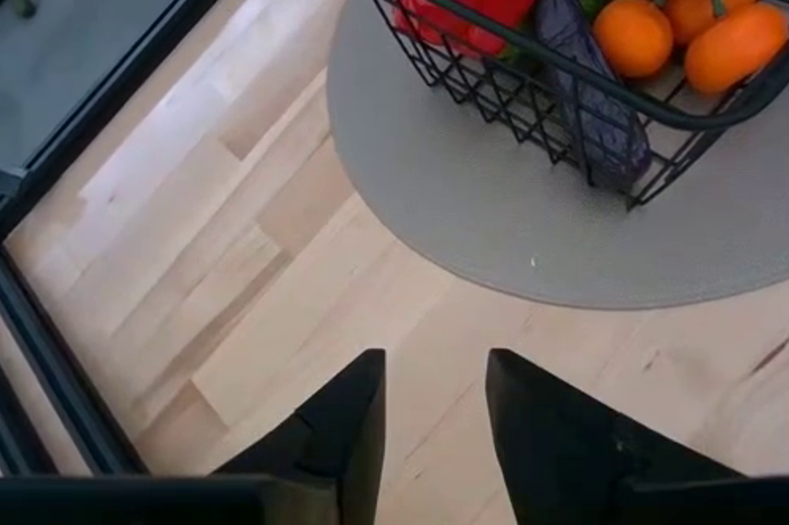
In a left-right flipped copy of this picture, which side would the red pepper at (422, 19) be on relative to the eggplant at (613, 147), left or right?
Right
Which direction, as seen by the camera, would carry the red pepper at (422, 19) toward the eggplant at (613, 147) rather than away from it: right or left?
Right
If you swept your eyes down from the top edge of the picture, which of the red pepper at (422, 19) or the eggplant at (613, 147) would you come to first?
The red pepper
